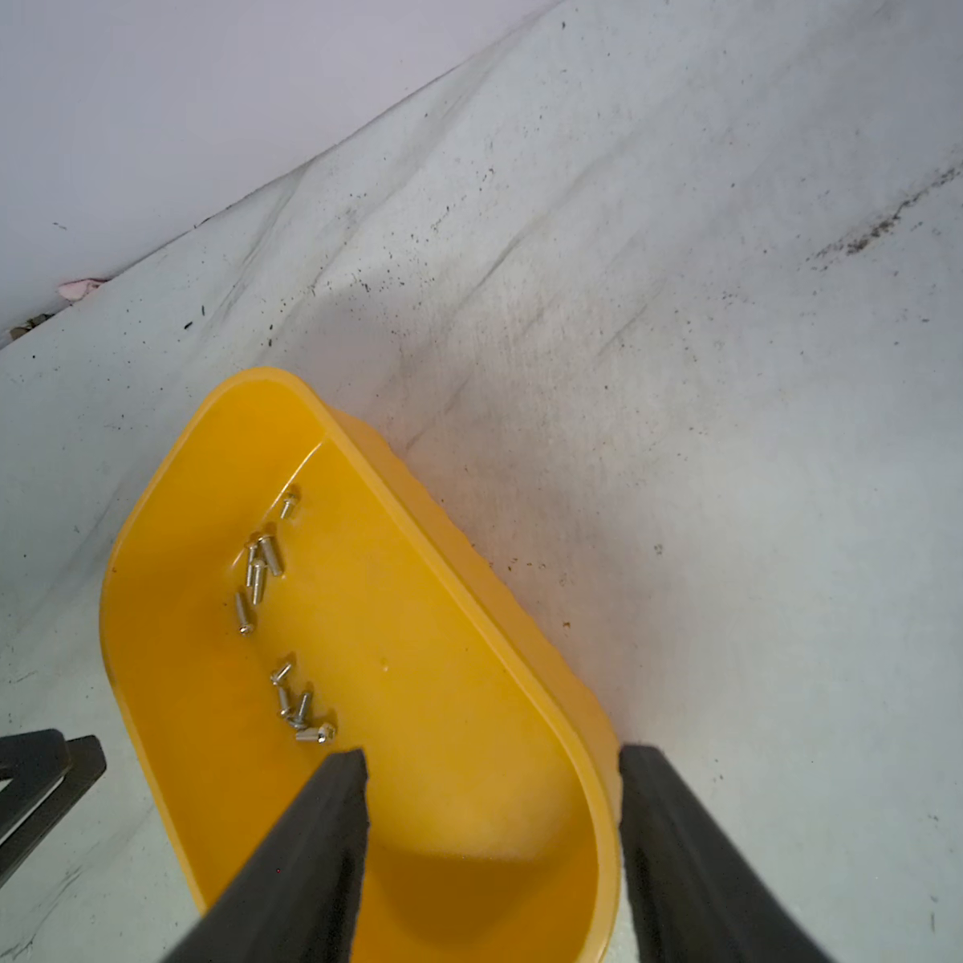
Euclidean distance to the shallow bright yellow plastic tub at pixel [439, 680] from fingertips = 165 millimetres
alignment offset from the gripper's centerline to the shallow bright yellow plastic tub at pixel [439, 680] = left: 23 millimetres and down: 106 millimetres
